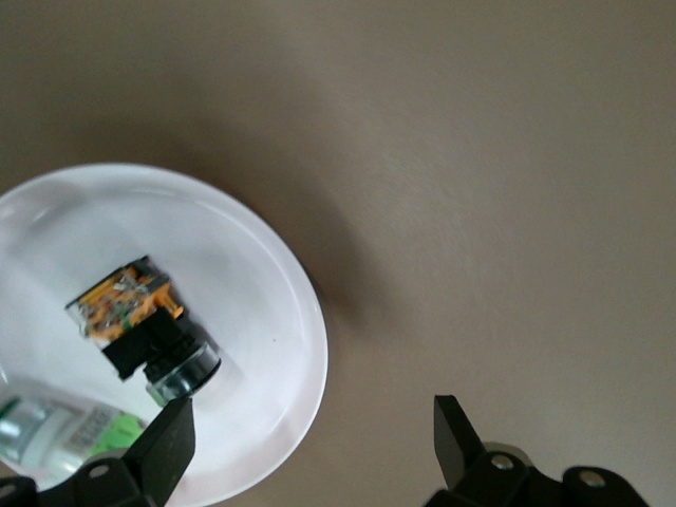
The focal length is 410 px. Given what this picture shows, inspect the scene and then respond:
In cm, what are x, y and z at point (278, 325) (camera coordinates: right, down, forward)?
(-3.3, 3.7, 21.5)

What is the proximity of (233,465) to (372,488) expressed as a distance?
85mm

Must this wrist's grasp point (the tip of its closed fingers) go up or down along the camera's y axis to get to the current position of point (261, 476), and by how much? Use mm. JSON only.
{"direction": "down", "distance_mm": 58}

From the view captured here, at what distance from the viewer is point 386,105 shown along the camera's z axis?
0.193 metres

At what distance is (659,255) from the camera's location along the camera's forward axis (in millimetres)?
220

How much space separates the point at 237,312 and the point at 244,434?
73mm

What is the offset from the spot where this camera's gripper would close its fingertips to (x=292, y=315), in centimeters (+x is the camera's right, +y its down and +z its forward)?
(-1.4, -2.9, 4.9)

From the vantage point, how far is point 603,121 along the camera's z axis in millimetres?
201

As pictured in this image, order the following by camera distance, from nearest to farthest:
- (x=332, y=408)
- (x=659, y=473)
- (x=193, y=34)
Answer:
(x=193, y=34), (x=332, y=408), (x=659, y=473)

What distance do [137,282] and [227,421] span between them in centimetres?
9.7

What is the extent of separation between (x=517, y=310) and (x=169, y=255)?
186 millimetres

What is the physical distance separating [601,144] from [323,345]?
0.172 metres

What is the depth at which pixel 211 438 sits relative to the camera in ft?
0.754

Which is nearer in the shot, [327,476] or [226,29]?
[226,29]

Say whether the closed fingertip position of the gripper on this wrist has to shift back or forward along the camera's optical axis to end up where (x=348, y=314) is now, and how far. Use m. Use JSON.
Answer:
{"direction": "forward", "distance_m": 0.054}

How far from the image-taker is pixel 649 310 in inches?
8.96

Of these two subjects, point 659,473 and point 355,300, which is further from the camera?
point 659,473

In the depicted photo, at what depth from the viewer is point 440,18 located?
0.185 metres

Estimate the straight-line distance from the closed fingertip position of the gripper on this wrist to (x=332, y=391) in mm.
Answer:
67

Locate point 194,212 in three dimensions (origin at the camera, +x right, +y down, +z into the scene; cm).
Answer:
(-7.1, -2.1, 19.8)

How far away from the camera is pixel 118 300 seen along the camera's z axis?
7.11 inches

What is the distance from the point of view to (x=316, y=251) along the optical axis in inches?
8.23

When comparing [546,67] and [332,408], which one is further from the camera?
[332,408]

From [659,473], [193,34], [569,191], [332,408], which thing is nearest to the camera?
[193,34]

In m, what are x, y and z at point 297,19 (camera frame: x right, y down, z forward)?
(-0.019, -0.106, 0.182)

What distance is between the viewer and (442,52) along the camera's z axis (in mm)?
189

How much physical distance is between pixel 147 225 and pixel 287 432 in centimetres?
13.0
